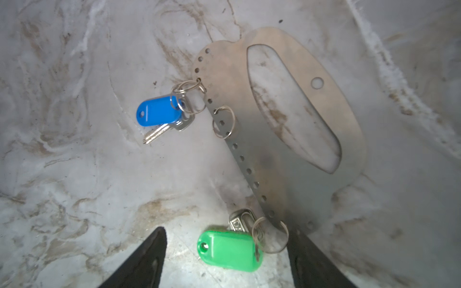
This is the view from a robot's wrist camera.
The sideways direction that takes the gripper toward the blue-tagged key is left.
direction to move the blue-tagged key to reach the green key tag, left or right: right
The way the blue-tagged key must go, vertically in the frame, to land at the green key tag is down.
